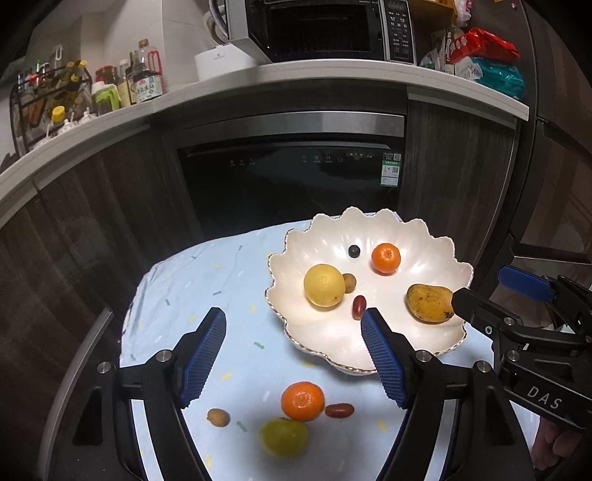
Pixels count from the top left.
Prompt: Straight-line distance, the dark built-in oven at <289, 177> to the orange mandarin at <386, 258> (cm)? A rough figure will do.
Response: The orange mandarin at <386, 258> lies at a distance from the dark built-in oven at <289, 177> of about 33 cm.

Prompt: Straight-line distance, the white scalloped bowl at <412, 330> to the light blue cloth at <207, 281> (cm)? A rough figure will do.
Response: The light blue cloth at <207, 281> lies at a distance from the white scalloped bowl at <412, 330> of about 33 cm.

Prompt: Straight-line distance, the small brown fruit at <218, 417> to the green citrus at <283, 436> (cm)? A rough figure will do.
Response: The green citrus at <283, 436> lies at a distance from the small brown fruit at <218, 417> of about 8 cm.

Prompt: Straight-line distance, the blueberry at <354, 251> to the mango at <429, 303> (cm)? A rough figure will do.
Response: The mango at <429, 303> lies at a distance from the blueberry at <354, 251> of about 16 cm.

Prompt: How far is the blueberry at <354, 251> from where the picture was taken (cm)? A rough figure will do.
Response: The camera sees the blueberry at <354, 251> at a depth of 37 cm.

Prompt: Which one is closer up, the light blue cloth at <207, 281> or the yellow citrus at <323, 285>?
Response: Checking the light blue cloth at <207, 281> against the yellow citrus at <323, 285>, the one with less depth is the yellow citrus.

